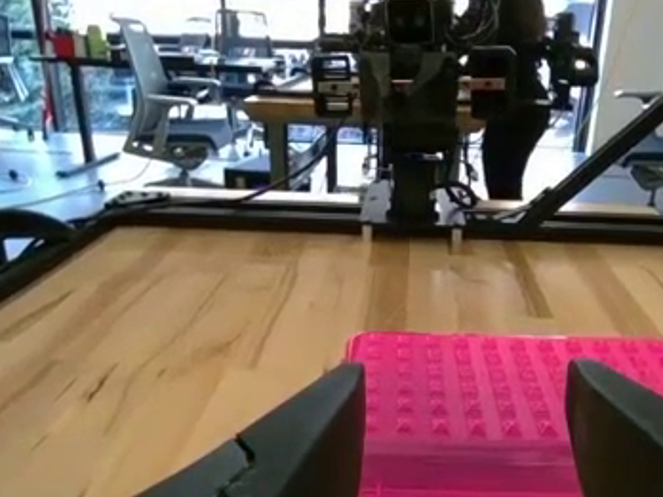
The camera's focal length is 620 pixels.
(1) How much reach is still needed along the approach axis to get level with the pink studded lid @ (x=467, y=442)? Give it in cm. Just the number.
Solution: 14.5
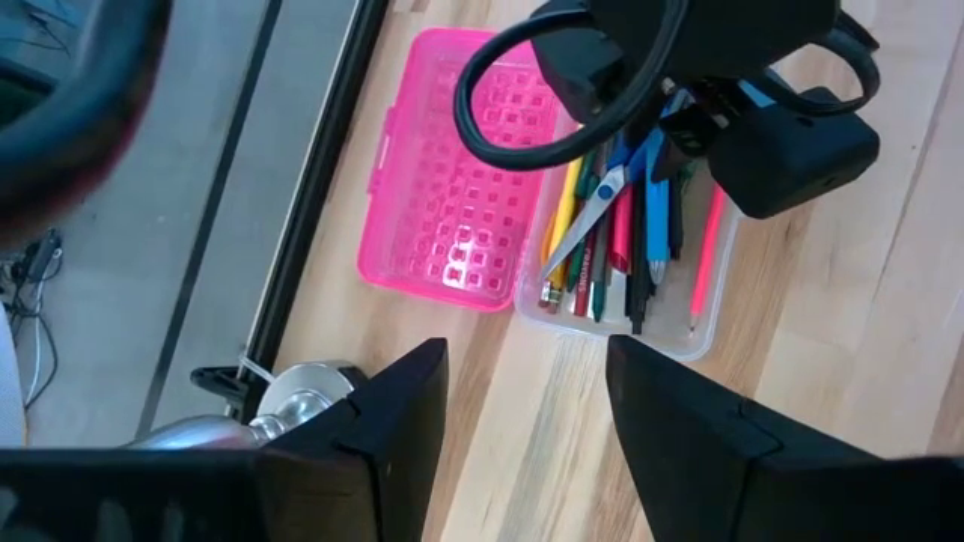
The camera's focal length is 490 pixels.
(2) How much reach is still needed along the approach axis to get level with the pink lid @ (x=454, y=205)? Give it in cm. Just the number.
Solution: 31.3
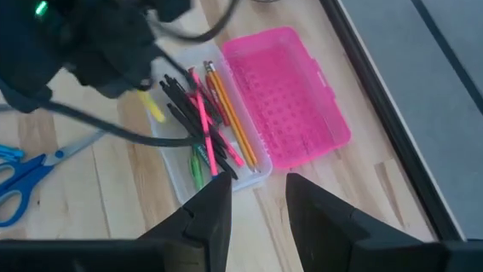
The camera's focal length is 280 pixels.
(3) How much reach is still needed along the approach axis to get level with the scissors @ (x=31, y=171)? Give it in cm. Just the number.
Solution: 22.1
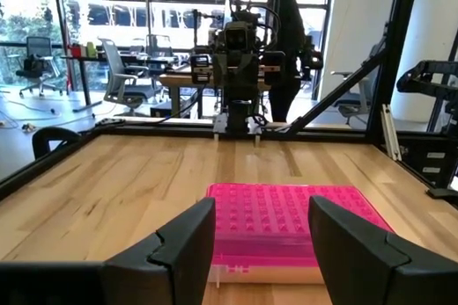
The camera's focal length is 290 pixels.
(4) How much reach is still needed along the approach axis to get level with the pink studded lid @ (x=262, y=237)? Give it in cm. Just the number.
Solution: 14.3
